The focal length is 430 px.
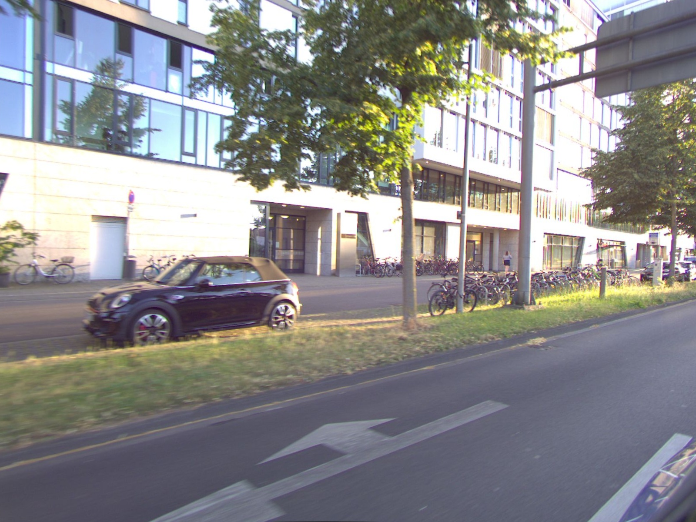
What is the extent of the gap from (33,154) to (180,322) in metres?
12.2

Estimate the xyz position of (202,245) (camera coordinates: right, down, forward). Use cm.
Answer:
(-649, -68, 1890)

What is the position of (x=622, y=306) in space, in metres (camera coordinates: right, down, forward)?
(7.81, 1.25, 12.77)

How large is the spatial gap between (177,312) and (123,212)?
1176cm

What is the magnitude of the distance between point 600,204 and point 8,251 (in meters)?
27.5

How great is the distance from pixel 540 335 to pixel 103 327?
7830mm

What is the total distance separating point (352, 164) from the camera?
933cm

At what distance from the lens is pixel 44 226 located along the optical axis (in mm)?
14886

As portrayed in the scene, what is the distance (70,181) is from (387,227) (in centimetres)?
1719

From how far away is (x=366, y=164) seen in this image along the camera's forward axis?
9.70 metres

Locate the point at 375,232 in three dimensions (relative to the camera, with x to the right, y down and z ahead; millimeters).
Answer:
(1604, -1636, 26265)

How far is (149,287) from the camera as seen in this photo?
6.93 m

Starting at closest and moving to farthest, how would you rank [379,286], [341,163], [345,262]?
[341,163], [379,286], [345,262]

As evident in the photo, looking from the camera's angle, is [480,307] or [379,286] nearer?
[480,307]

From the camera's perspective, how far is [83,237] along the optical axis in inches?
620

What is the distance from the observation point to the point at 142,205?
1712 cm

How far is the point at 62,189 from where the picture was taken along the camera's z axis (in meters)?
15.2

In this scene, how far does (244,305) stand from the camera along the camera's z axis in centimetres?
782

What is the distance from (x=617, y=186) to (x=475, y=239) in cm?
1567

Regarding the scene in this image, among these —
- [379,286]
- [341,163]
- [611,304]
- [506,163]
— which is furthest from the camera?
[506,163]

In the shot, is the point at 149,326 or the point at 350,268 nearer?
the point at 149,326

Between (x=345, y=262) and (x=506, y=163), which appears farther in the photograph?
(x=506, y=163)

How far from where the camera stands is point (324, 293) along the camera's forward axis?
15.7 m
